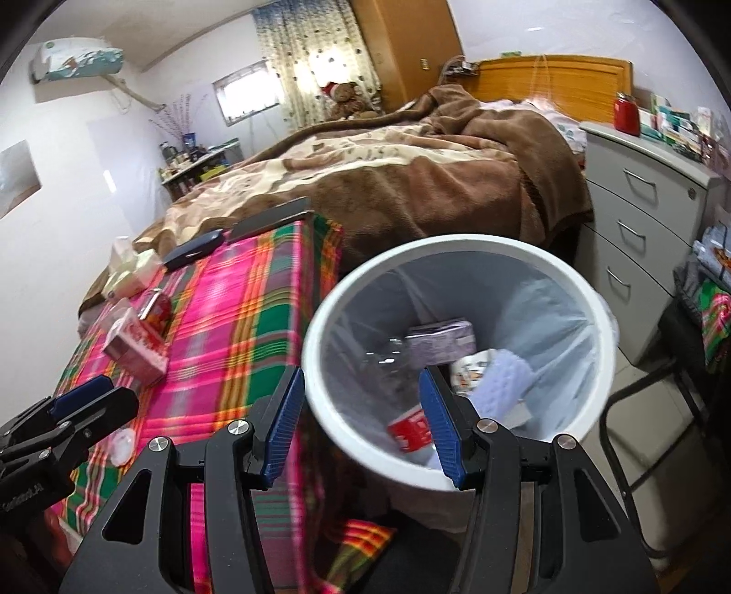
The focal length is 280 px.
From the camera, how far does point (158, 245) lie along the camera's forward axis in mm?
683

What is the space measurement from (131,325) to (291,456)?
215 millimetres

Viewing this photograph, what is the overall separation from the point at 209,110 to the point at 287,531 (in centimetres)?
308.0

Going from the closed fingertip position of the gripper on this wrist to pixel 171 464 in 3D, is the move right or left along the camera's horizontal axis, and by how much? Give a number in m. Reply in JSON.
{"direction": "left", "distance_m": 0.053}

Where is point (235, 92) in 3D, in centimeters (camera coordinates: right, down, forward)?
(-118.2, -202.6, 195.5)

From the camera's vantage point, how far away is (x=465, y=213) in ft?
1.967

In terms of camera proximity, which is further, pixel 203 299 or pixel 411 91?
pixel 411 91

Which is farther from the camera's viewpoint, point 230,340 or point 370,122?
point 370,122

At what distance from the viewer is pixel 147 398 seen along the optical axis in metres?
0.226

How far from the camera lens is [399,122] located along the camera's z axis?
130.5 cm

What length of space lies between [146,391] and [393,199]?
23.64 inches

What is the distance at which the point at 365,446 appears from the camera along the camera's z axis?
5.70 inches

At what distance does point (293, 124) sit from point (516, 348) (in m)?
2.683

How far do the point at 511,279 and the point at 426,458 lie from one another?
189 millimetres

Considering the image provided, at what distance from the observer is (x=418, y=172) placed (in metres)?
0.625

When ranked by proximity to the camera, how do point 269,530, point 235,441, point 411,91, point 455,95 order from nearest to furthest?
point 235,441 → point 269,530 → point 455,95 → point 411,91

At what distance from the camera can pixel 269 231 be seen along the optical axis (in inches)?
17.61

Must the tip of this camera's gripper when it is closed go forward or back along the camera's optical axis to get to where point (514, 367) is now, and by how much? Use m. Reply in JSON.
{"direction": "forward", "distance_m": 0.051}

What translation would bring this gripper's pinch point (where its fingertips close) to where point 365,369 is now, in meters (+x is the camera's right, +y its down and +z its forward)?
(0.006, 0.027, 0.139)

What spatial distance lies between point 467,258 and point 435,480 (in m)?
0.222

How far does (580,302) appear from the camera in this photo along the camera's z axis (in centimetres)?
17.8

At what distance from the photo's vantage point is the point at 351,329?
266 mm

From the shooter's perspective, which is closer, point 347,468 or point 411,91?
point 347,468

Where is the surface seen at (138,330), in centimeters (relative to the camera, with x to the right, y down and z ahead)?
(-23.3, 2.8, 23.2)

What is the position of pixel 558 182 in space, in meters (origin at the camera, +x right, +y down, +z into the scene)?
(0.509, -0.306, 0.532)

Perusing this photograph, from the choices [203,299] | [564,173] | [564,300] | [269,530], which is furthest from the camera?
[564,173]

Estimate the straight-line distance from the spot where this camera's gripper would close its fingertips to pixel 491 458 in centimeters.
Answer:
7.7
